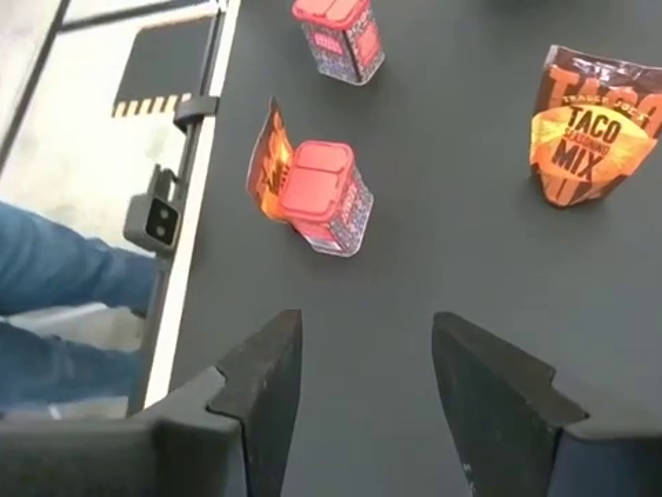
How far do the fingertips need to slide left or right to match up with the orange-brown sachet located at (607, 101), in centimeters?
16 cm right

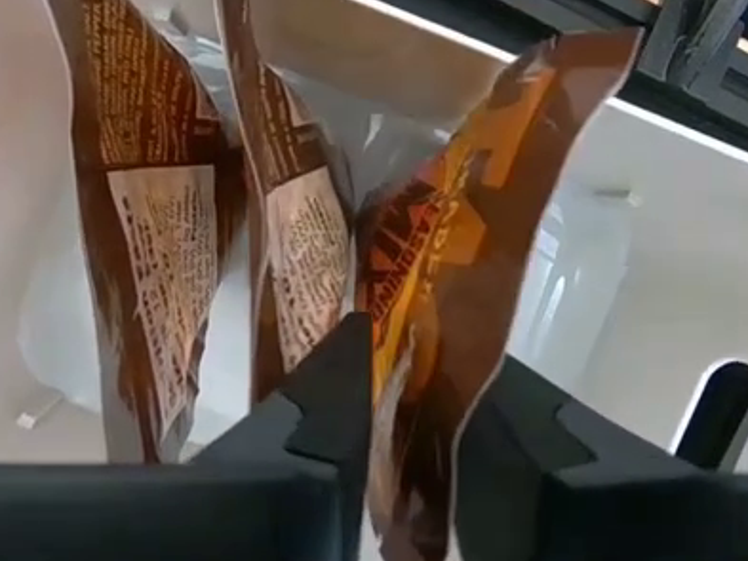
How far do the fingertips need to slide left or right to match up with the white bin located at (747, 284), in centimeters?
9 cm right

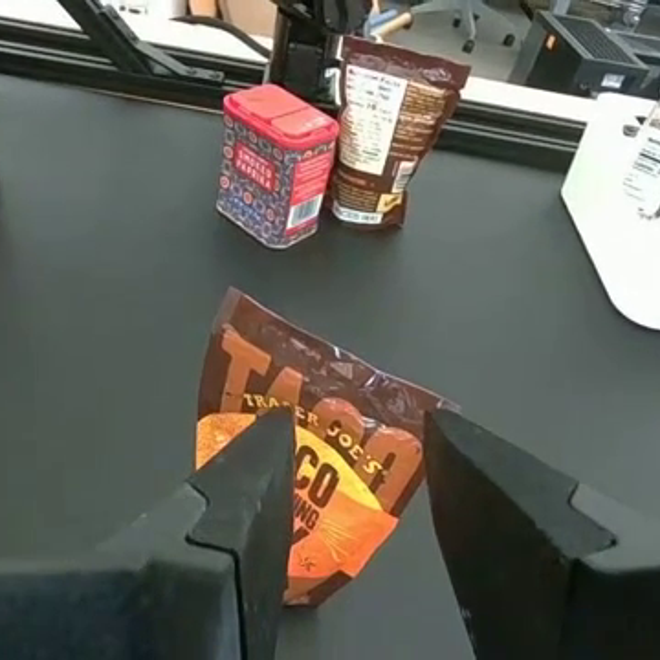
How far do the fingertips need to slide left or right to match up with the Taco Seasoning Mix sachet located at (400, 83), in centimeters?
5 cm right

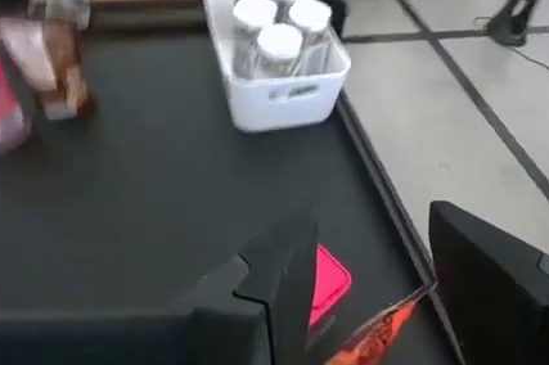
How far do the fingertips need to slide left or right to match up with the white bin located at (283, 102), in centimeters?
7 cm left

